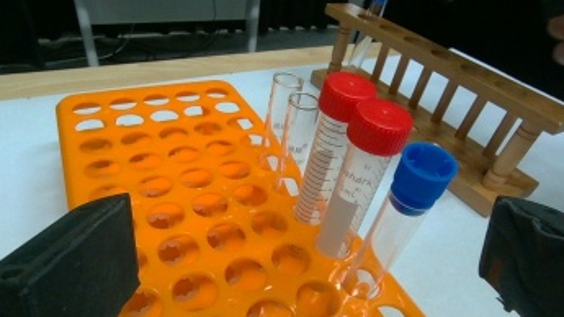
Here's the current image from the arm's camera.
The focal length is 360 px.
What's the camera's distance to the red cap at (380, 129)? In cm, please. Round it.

approximately 12 centimetres

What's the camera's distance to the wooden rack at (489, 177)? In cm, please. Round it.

approximately 28 centimetres

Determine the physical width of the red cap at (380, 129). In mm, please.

approximately 19 millimetres

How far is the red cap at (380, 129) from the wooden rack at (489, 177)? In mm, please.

approximately 208 millimetres

